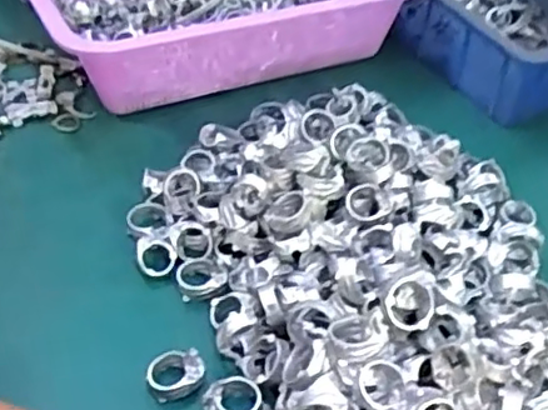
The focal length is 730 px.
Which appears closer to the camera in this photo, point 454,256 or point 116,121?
point 454,256

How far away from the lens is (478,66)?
0.576 m

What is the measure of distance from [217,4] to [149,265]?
0.263 meters

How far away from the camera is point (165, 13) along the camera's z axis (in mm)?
622

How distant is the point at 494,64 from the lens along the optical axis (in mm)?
557

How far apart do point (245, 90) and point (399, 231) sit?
0.220 meters

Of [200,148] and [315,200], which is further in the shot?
[200,148]

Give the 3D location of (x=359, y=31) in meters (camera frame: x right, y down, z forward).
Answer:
(0.071, -0.144, 0.599)

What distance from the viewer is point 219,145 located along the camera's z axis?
0.503 m

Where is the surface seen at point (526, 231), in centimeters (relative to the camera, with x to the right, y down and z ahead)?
(16.0, 1.7, 45.7)

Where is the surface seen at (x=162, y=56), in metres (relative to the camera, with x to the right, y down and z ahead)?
(-0.089, -0.118, 0.578)

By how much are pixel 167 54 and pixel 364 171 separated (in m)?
0.213

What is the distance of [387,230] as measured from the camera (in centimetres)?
44.4

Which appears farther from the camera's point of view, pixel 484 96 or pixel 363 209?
pixel 484 96

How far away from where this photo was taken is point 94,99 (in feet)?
1.865

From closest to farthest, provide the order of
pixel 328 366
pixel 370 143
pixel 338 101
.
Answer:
pixel 328 366 < pixel 370 143 < pixel 338 101

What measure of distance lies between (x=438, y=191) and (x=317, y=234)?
8.9 cm

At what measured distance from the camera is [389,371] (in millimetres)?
352

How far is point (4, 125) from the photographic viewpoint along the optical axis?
1.751ft

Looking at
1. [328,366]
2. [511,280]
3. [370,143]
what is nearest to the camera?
[328,366]

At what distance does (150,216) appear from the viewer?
0.474 metres

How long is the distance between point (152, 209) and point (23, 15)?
0.873 ft

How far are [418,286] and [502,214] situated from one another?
0.137 metres
